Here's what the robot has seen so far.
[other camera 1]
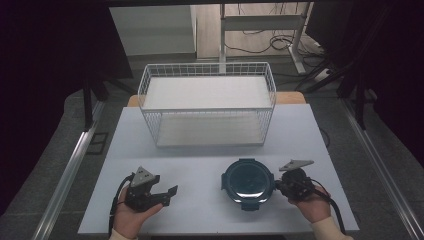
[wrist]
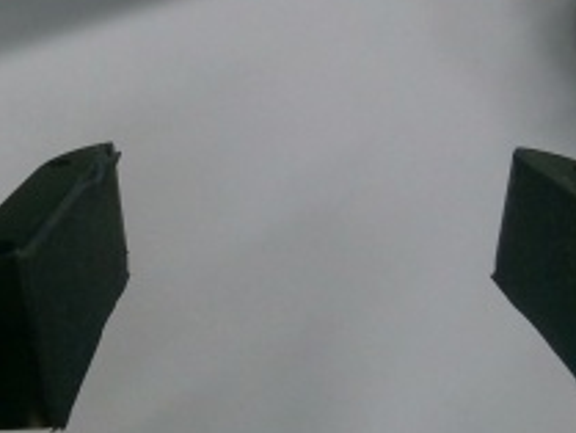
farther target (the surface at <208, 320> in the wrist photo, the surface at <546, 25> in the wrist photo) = The surface at <546, 25> in the wrist photo
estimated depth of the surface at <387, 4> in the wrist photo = 25.1 cm
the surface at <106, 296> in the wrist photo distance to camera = 9.9 cm
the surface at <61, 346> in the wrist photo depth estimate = 8.1 cm
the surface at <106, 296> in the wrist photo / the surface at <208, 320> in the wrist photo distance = 7.8 cm
